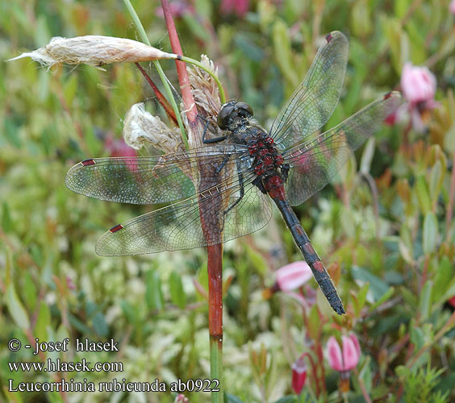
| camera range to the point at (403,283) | 0.14 metres. |
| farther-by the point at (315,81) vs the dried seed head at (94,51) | 0.03 metres. |
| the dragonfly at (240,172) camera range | 0.12 metres. |
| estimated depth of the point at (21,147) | 0.18 metres. |
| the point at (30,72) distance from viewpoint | 0.18 metres. |
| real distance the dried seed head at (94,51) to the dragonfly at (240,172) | 0.03 metres. |
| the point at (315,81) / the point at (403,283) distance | 0.04 metres. |
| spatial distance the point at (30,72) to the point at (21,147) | 0.02 metres. |
